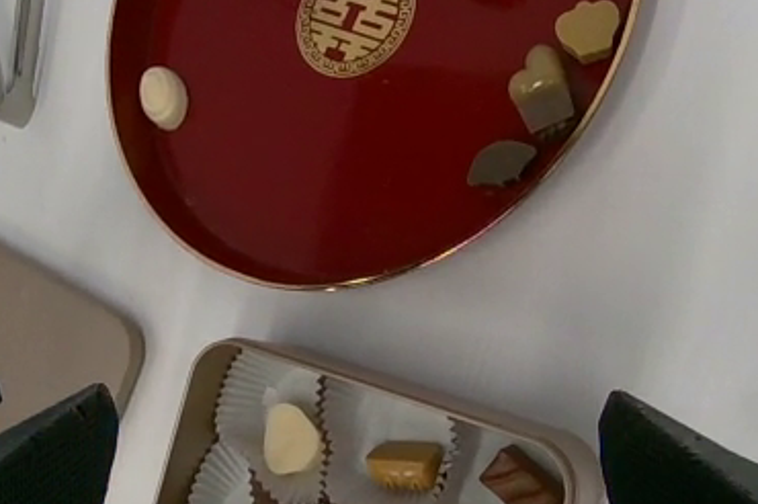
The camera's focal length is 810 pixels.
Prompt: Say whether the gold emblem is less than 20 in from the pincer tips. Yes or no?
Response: yes

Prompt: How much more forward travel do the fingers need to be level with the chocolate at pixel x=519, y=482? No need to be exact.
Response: ~3 in

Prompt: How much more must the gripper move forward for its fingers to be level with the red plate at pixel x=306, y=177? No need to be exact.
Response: ~9 in

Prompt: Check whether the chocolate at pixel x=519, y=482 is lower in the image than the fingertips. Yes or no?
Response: yes

